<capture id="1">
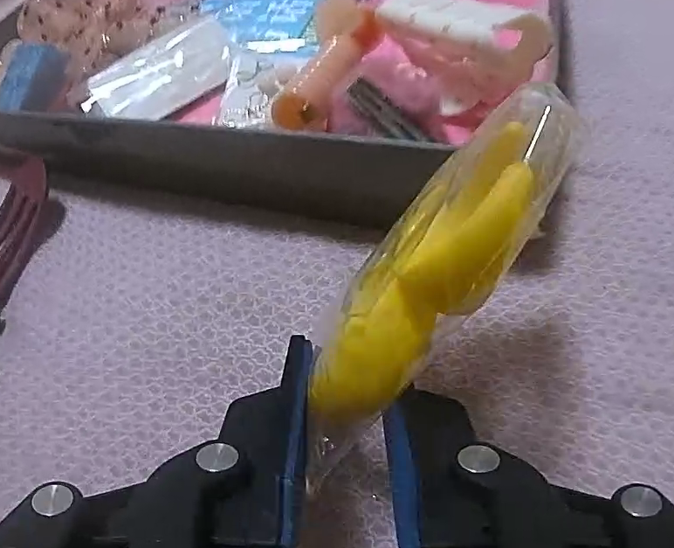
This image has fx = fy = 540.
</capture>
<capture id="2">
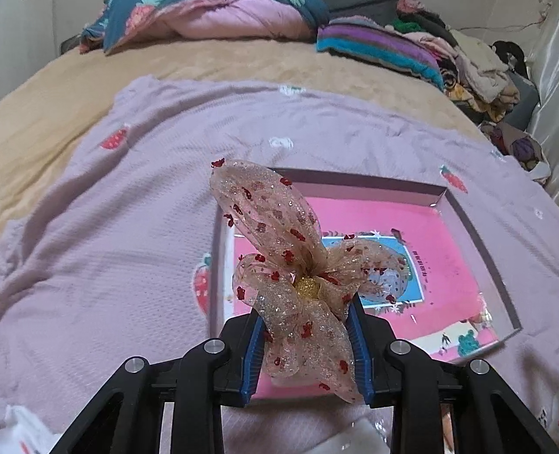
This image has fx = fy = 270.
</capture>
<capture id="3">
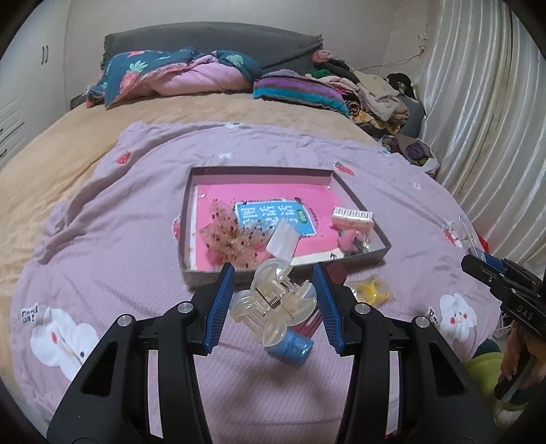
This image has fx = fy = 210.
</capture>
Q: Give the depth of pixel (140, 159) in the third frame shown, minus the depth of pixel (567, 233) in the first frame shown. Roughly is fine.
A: 248 mm
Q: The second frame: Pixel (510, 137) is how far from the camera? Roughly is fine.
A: 1104 mm
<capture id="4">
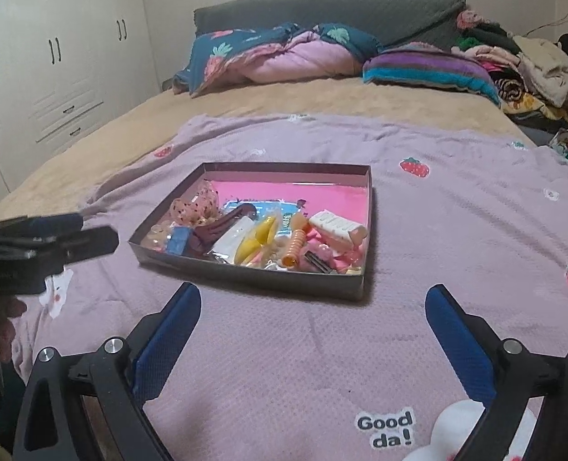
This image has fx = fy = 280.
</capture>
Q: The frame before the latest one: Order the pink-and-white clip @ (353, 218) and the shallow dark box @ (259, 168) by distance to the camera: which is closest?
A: The pink-and-white clip
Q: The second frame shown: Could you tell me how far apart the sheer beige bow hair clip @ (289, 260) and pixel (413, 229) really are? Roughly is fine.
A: 263 mm
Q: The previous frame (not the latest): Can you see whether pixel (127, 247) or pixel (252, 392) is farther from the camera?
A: Pixel (127, 247)
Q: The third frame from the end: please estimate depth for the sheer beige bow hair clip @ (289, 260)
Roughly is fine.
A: 106 mm
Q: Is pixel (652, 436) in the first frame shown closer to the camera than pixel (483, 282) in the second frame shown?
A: Yes
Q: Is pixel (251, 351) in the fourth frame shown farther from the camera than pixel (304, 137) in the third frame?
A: No
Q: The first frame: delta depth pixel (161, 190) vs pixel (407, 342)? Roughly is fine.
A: 104 mm
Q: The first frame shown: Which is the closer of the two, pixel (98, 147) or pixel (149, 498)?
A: Pixel (149, 498)
